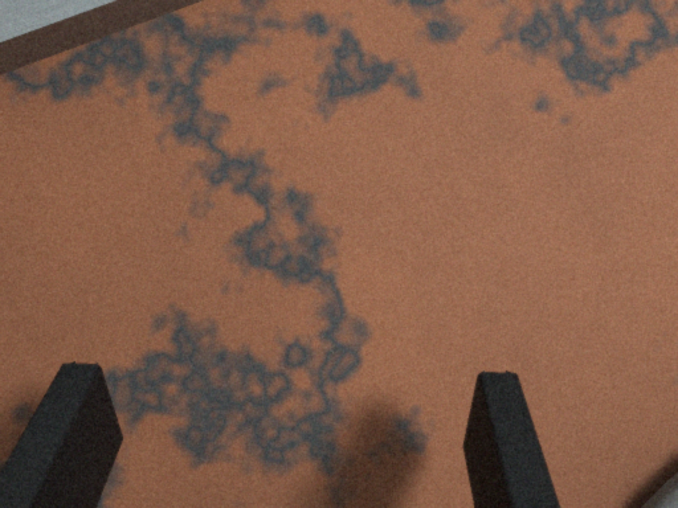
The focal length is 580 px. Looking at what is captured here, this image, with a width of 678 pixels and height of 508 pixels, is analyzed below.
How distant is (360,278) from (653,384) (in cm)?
7.8

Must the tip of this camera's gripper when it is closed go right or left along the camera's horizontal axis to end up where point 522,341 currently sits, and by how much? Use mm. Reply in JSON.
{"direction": "right", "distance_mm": 55}

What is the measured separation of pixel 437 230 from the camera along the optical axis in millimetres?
144

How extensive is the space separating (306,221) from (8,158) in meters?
0.073

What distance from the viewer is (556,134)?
0.146 metres

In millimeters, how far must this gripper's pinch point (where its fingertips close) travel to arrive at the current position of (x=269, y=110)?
71

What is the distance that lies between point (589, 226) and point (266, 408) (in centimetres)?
9.2

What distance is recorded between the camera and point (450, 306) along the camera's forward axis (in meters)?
0.143

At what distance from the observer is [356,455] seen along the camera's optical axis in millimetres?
139

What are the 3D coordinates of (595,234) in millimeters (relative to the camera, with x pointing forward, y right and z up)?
(146, 65, 5)

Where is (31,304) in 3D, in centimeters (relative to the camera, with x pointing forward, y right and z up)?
(13.7, -7.3, -1.2)

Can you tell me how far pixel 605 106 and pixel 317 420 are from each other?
108mm

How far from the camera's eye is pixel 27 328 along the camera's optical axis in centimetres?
13.7

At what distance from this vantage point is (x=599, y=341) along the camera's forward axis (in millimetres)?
144

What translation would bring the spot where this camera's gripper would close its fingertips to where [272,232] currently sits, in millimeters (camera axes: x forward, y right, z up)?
(24, -7, 35)

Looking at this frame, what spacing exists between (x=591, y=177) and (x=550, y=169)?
0.011 metres

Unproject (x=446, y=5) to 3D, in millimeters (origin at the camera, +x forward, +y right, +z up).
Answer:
(147, 27, 63)

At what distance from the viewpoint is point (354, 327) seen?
14.1cm

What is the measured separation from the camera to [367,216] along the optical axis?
0.469 feet

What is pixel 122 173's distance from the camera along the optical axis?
5.52 inches

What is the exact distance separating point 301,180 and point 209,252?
0.028 meters
